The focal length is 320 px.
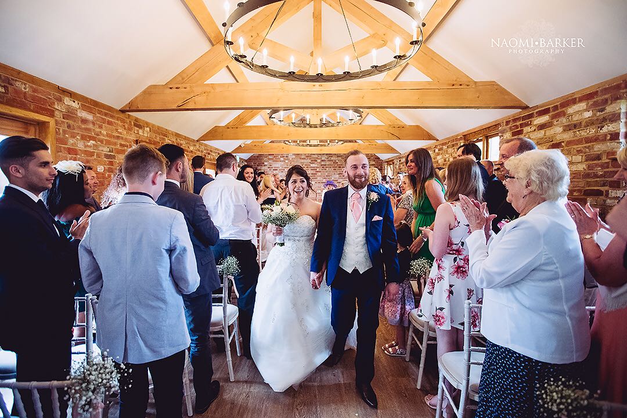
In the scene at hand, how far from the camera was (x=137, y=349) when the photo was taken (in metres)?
1.46

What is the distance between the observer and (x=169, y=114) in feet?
19.9

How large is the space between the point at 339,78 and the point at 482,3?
2.09 meters

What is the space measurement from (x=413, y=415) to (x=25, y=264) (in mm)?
2434

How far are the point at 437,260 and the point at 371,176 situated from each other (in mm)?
3190

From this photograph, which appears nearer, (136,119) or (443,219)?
(443,219)

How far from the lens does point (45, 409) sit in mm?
1628

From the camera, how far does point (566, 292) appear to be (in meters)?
1.21

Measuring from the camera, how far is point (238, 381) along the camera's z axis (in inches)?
103

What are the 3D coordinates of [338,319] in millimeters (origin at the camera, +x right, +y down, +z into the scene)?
(187, 833, 2424)

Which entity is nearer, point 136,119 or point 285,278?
point 285,278

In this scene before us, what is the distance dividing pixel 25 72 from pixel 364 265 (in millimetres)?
3778

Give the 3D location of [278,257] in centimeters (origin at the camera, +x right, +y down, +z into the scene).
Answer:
(-30, 42, 278)

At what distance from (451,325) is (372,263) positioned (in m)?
0.66

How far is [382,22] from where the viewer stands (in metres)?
4.90

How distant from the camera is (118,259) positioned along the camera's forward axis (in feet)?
4.69

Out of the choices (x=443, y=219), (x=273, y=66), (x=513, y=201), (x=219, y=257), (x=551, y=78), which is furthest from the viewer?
(x=273, y=66)

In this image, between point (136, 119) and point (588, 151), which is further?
point (136, 119)

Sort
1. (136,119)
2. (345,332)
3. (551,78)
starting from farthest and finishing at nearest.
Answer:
(136,119) → (551,78) → (345,332)

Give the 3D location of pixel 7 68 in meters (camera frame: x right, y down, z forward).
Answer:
(-2.85, -1.31, 2.98)

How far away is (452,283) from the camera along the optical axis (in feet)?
7.00

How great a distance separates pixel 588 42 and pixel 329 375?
390cm

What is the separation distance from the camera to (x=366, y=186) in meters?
2.38
